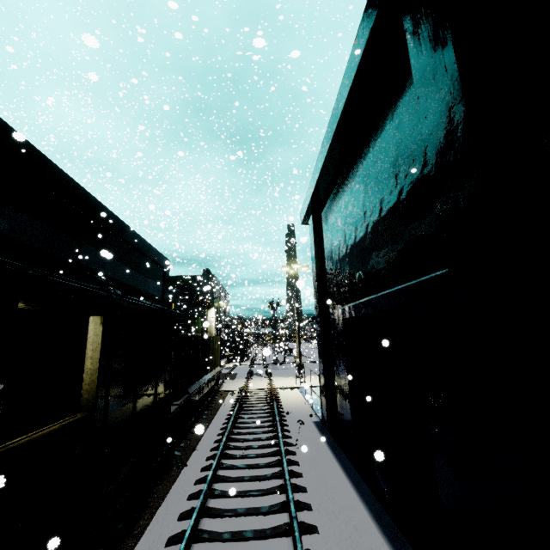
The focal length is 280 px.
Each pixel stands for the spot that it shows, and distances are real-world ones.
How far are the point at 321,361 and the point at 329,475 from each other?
4.95 metres

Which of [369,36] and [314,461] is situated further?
[314,461]

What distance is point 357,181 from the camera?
8859 mm

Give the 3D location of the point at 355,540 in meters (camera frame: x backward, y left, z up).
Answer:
(-5.49, -1.60, -5.29)

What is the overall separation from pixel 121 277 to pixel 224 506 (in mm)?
13847

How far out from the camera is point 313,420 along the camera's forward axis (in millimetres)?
13312

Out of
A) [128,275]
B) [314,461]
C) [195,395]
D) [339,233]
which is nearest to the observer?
[314,461]

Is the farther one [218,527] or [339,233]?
[339,233]

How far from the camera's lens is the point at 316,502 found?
6641mm

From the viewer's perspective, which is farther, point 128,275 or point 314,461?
point 128,275

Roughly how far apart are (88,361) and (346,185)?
432 inches

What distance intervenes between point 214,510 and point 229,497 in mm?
706

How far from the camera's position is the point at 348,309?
1015cm

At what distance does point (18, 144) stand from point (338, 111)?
1055cm

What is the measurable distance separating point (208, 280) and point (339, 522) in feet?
146

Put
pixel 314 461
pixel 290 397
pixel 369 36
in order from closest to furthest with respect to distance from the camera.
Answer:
pixel 369 36 → pixel 314 461 → pixel 290 397

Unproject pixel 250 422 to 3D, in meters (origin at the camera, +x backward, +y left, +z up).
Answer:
(-12.88, 1.15, -6.90)

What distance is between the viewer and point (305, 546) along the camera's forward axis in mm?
5184

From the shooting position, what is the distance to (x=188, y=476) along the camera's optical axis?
26.9 feet

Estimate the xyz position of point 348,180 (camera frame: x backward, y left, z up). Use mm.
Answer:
(-9773, -2611, 3375)

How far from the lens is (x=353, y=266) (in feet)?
31.1

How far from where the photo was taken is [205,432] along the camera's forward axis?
1220 cm

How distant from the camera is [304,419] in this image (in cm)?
1350
